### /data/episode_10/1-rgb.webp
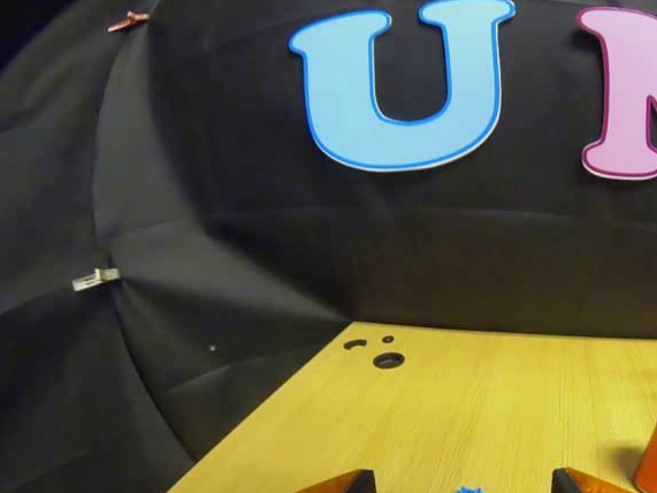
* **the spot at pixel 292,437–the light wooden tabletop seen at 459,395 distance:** 23.4 centimeters
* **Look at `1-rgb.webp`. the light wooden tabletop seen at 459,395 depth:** 43.0 centimeters
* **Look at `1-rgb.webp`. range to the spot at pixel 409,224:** 55.0 centimeters
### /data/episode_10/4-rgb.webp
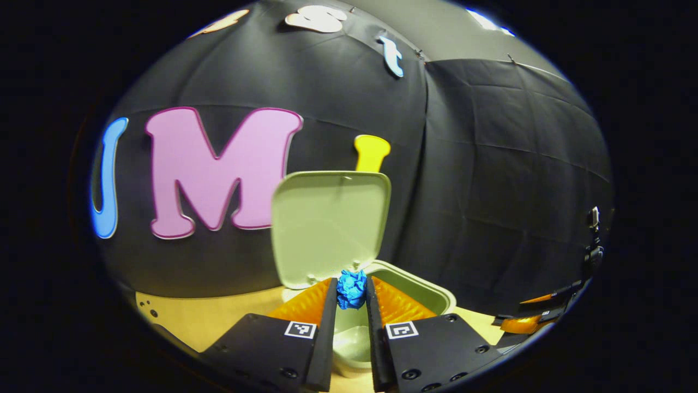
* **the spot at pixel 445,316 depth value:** 5.7 centimeters
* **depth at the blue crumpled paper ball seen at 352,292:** 11.6 centimeters
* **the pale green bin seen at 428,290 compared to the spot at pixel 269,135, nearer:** the pale green bin seen at 428,290
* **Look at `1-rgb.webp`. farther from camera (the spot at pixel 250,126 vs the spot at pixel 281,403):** the spot at pixel 250,126
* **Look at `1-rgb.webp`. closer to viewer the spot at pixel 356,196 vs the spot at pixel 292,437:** the spot at pixel 292,437
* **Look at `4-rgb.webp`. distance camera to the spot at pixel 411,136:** 58.3 centimeters
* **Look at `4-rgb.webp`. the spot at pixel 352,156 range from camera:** 45.7 centimeters
